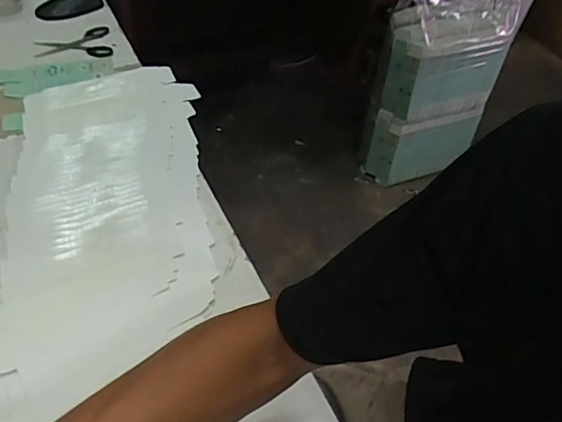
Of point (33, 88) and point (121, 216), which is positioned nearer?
point (121, 216)

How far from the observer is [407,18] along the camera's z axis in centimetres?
141.6

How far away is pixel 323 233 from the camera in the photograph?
5.124 feet

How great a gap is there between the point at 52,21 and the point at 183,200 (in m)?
0.59

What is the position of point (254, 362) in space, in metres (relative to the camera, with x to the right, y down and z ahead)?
(-0.021, 0.118, 0.373)

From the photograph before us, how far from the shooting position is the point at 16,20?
0.99 meters

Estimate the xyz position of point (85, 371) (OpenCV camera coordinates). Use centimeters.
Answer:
(-21.2, 17.4, 50.6)

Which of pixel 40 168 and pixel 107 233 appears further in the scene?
pixel 40 168

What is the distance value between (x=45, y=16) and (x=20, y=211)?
0.60m

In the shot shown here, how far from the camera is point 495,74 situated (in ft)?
5.30

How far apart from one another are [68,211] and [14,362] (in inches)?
8.49

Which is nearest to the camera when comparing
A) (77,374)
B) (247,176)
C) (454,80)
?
(77,374)

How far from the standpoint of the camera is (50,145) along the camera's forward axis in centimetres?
71.9

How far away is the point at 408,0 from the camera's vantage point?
1.38m

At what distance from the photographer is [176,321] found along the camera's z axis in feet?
1.82

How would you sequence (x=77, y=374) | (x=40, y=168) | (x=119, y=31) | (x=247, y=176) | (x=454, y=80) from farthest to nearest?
(x=247, y=176), (x=454, y=80), (x=119, y=31), (x=40, y=168), (x=77, y=374)

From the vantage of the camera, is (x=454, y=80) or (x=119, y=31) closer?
(x=119, y=31)

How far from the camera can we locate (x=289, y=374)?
0.39m

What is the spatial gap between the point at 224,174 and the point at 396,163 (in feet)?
1.94

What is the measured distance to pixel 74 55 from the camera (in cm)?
92.5

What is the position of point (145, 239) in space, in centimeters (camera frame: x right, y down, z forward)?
(-17.3, 3.6, 60.7)

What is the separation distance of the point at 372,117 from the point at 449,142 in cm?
28.7

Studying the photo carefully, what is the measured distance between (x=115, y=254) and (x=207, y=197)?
0.16 m
